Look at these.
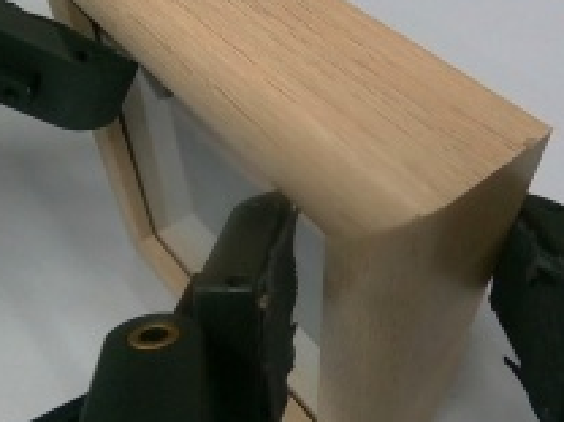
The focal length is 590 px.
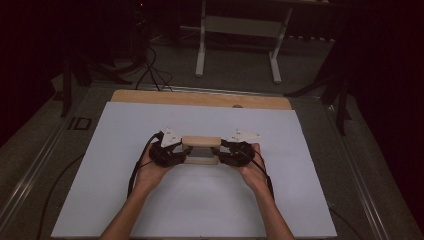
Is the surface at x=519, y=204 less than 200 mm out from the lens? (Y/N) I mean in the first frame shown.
Y
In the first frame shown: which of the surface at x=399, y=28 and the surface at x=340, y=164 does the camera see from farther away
surface at x=399, y=28
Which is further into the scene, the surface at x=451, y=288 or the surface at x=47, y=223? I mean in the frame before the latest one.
surface at x=47, y=223
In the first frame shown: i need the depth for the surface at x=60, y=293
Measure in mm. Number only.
213
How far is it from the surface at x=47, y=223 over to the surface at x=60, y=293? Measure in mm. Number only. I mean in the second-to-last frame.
35
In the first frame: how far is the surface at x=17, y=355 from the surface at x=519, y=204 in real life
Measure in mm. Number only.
172
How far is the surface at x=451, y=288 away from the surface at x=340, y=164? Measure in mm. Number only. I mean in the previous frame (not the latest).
29
